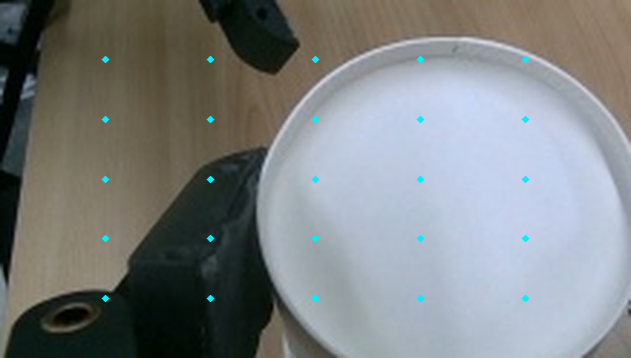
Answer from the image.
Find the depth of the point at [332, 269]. approximately 0.076 meters
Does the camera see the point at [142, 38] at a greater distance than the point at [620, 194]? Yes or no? yes
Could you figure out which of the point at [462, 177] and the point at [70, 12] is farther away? the point at [70, 12]
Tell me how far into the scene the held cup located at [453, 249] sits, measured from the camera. approximately 0.074 meters
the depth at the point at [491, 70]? approximately 0.085 meters
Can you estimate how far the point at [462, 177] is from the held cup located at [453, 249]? approximately 0.010 meters
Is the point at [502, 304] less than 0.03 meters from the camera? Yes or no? no
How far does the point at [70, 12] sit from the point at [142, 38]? approximately 0.065 meters
